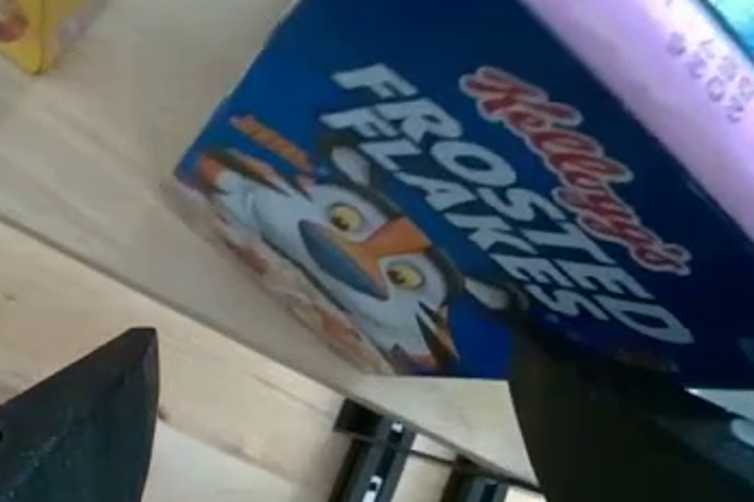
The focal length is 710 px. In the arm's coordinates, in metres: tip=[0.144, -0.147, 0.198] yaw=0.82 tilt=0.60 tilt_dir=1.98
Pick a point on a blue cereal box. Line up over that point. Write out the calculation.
Blue cereal box: at (574, 124)
Going straight down, the gripper lands at: (243, 356)
Error right in the picture ≈ 0.005 m
Error up in the picture ≈ 0.021 m
Picture right, in the arm's axes = (cos(yaw), sin(yaw)) = (cos(0.82), sin(0.82)) = (0.682, 0.731)
Picture up, in the arm's axes = (-sin(yaw), cos(yaw)) = (-0.731, 0.682)
Move = error right * picture right + error up * picture up = 0.005 * (0.682, 0.731) + 0.021 * (-0.731, 0.682) = (-0.012, 0.018) m
Target = tip + move = (0.144, -0.147) + (-0.012, 0.018) = (0.132, -0.129) m
Distance to move = sqrt((-0.012)^2 + 0.018^2) = 0.022 m
Lined up before the move (within 0.02 m)? 0.022 >= 0.02, so no
